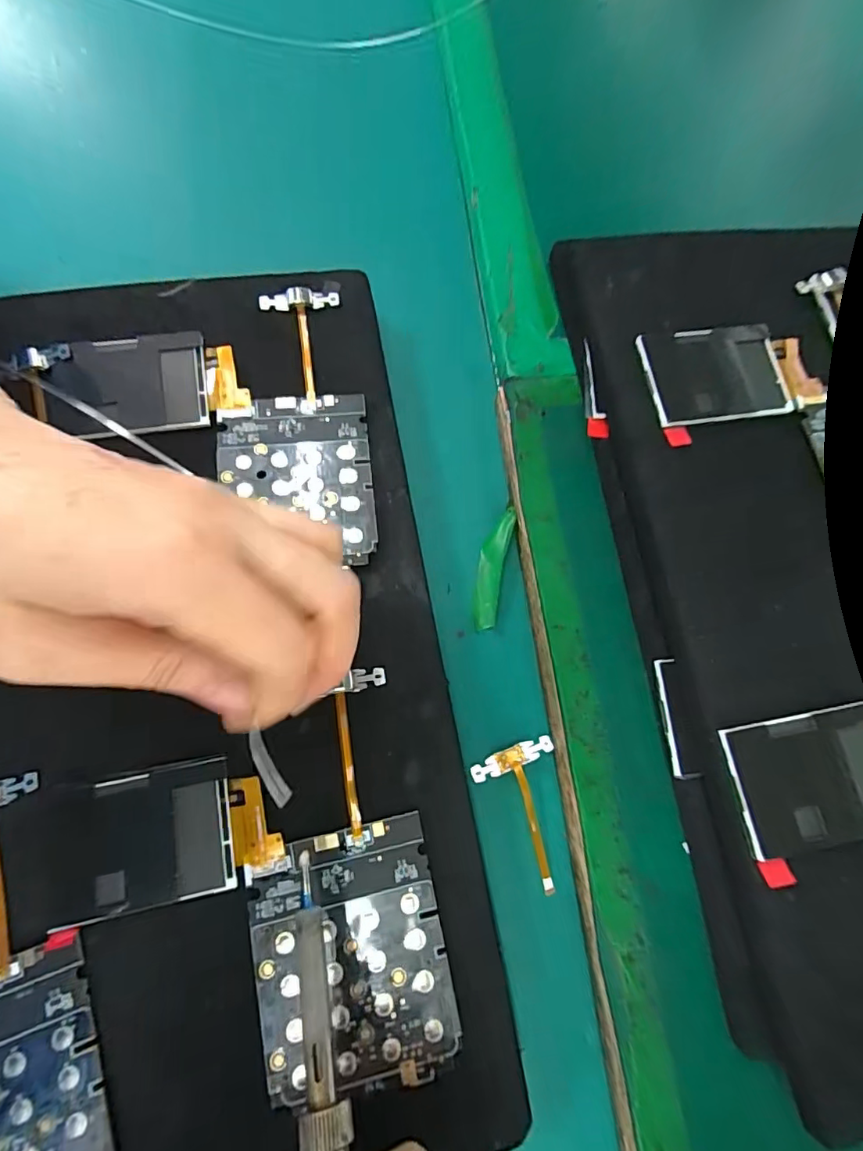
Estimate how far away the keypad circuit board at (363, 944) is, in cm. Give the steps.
Endpoints: (317, 836), (367, 1090)
True size: about 8.6 cm
Size in pixels = sqrt((367 - 317)^2 + (1090 - 836)^2) = 259 px
Focal length: about 520 px
Distance from the camera = focal length * true size / size in pixels = 520 * 8.6 / 259 = 17.3 cm
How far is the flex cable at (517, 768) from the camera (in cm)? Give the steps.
Endpoints: (471, 765), (553, 893)
True size: about 6.2 cm
Size in pixels = sqrt((553 - 471)^2 + (893 - 765)^2) = 152 px
Distance from the camera = focal length * true size / size in pixels = 520 * 6.2 / 152 = 21.2 cm
